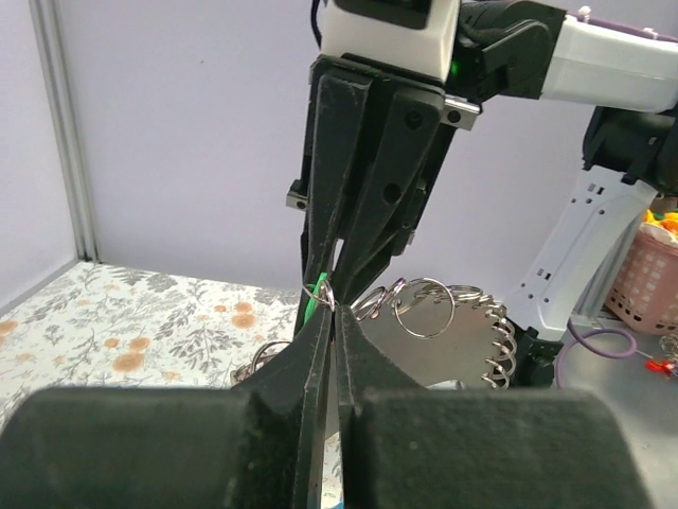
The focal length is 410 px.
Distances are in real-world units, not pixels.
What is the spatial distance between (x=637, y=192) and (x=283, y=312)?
533mm

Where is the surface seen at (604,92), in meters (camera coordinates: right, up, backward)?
(0.215, 0.136, -0.332)

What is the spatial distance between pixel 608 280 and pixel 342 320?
84.0cm

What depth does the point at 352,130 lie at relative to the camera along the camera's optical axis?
17.8 cm

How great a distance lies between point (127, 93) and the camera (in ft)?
2.362

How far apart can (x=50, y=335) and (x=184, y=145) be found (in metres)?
0.383

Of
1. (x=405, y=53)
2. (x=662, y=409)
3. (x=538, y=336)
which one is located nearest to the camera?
(x=405, y=53)

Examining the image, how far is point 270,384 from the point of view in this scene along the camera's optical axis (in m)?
0.079

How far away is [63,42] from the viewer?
0.691 meters

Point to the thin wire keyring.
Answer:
[321, 286]

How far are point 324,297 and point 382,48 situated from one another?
0.360ft

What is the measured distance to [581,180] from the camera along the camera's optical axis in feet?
1.444

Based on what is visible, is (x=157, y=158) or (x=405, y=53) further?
(x=157, y=158)

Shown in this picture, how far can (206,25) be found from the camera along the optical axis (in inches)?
26.13

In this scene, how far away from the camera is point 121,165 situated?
779 mm

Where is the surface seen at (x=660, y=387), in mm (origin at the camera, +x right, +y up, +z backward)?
(503, -201, -641)

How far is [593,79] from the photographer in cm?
31.9

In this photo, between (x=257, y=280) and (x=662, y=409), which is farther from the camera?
(x=257, y=280)
